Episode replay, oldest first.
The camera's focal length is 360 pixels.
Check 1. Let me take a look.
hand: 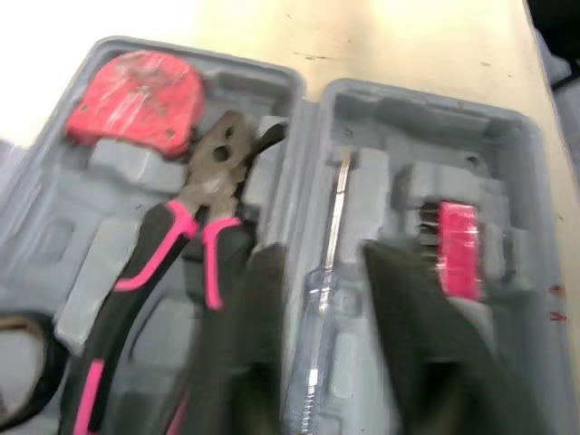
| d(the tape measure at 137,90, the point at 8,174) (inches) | 2.9 |
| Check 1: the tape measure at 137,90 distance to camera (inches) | 7.3 |
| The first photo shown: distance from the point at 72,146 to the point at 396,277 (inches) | 7.0 |
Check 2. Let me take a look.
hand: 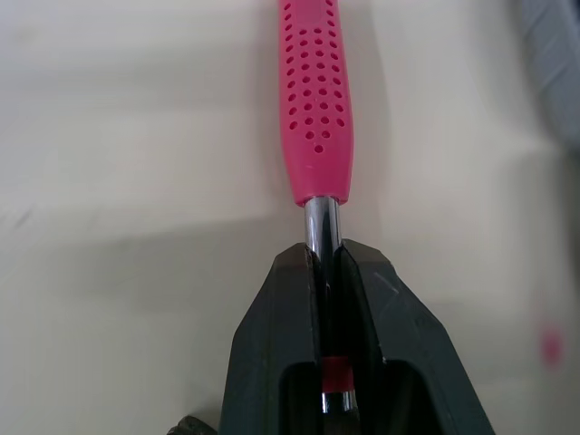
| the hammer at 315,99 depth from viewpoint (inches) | 4.0 |
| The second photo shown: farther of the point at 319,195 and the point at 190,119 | point at 190,119 |
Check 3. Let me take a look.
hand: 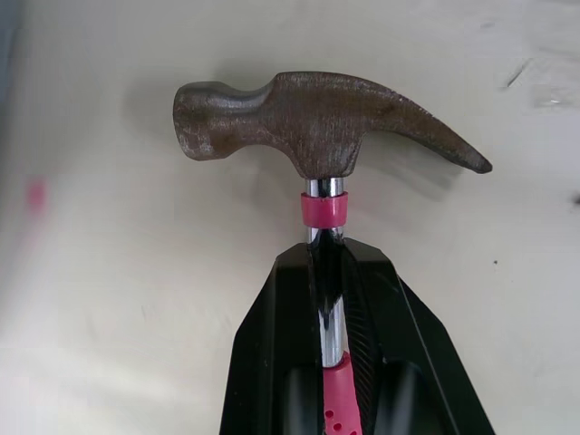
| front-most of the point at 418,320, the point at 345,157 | point at 418,320 |
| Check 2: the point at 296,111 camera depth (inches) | 4.0 |
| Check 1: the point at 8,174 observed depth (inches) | 6.7 |
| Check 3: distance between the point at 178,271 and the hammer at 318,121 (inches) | 2.7 |
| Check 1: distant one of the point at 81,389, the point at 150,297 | point at 150,297 |
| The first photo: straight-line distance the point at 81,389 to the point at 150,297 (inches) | 1.6 |
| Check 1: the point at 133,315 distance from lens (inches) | 5.7 |
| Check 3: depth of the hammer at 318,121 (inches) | 3.3 |
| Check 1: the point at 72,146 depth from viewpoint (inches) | 7.1 |
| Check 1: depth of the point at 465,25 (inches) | 9.4 |
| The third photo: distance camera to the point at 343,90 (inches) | 3.2 |
